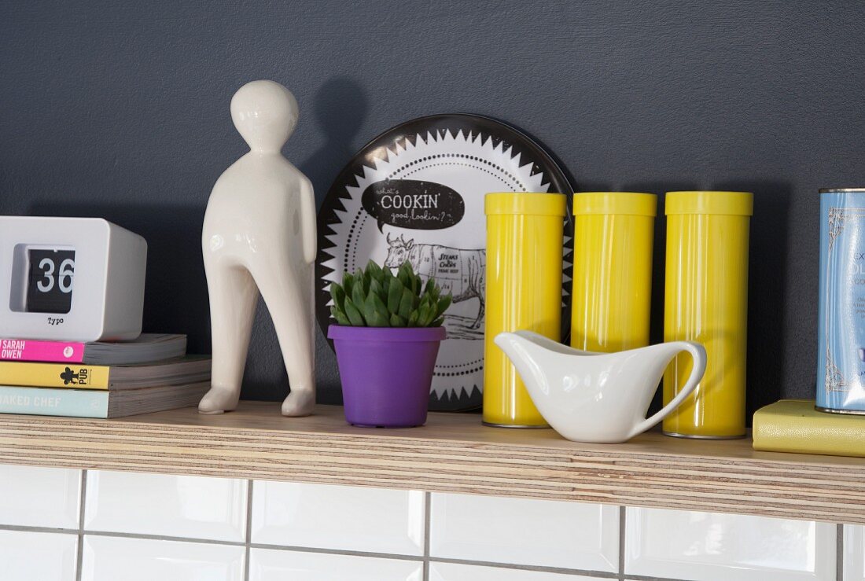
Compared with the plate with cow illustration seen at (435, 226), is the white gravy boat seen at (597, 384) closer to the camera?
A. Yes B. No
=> A
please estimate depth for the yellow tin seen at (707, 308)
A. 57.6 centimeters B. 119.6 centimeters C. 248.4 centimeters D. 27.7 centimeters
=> B
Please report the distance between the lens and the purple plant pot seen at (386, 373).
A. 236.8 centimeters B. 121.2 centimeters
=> B
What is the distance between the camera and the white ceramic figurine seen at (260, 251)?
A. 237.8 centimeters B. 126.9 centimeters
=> B
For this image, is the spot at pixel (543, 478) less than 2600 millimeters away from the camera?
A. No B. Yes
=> B
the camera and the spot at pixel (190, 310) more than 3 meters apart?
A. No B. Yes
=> A
